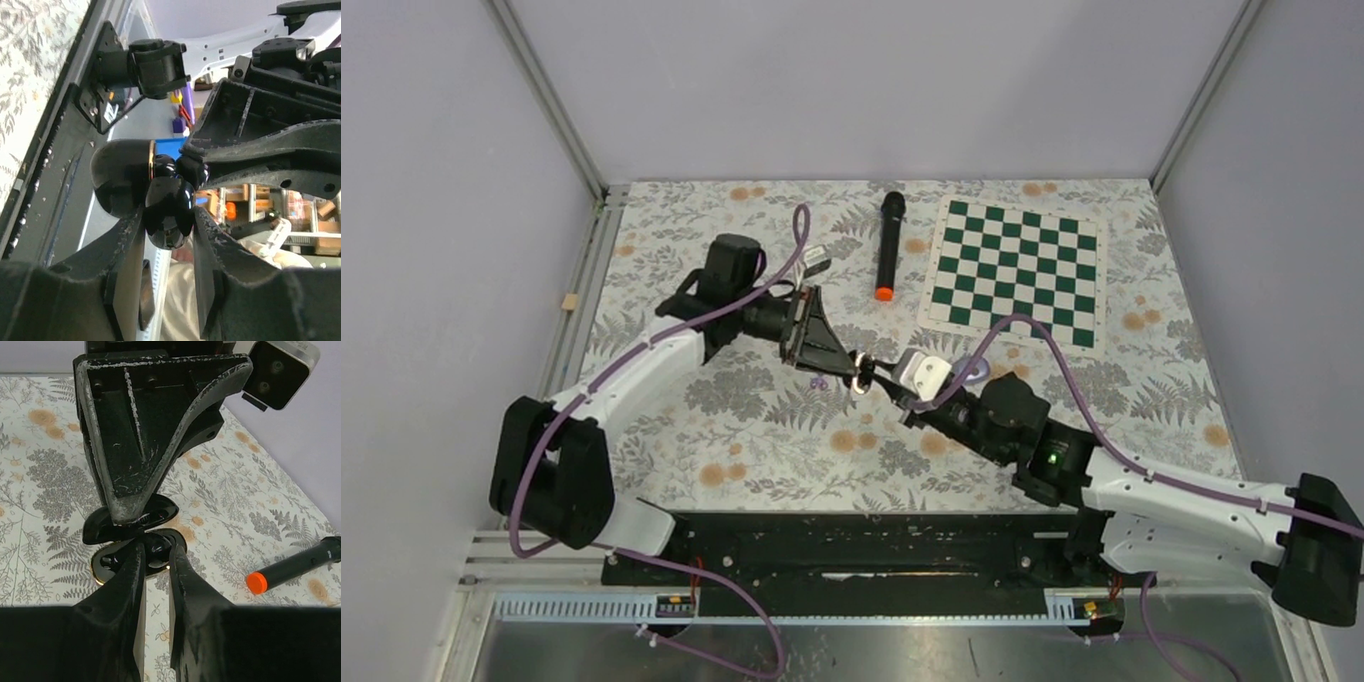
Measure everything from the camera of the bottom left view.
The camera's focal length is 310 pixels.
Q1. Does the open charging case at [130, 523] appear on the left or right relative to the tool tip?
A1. Left.

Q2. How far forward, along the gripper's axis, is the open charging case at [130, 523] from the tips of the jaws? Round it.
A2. Around 1 cm.

